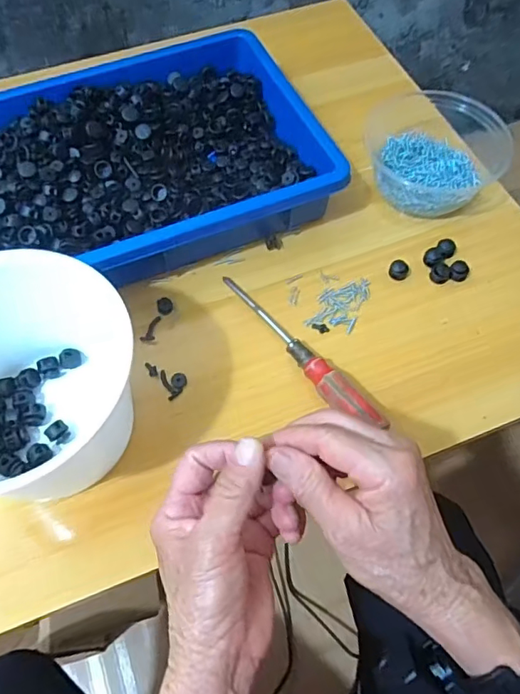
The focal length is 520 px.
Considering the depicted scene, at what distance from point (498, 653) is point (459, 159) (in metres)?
0.443

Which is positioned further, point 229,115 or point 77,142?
point 229,115

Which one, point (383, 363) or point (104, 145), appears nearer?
point (383, 363)

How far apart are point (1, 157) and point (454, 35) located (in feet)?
2.982

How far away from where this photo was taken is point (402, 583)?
26.0cm

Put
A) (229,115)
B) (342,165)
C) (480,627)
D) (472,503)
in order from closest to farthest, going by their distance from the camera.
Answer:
(480,627), (342,165), (229,115), (472,503)

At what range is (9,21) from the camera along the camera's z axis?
714mm

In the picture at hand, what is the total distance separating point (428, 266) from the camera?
1.596 ft

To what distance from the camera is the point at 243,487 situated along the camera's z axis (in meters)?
0.269

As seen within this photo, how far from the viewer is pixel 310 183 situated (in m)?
0.466

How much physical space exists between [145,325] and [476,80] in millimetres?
1000

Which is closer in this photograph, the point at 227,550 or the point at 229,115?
the point at 227,550

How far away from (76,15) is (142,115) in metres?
0.351

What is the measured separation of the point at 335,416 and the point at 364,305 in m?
0.194

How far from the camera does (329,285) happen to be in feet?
1.579

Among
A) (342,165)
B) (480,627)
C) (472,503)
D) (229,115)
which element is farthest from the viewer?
(472,503)

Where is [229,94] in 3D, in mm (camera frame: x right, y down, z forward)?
(-33, -274, 565)

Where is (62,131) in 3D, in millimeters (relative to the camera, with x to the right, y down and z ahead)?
(-189, -206, 498)

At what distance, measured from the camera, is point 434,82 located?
107.7cm

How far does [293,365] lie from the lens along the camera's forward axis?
0.432 meters

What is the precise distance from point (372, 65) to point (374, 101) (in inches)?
2.52

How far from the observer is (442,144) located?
1.795 feet

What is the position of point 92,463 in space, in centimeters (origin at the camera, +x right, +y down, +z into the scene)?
(-12.9, 8.9, 40.0)
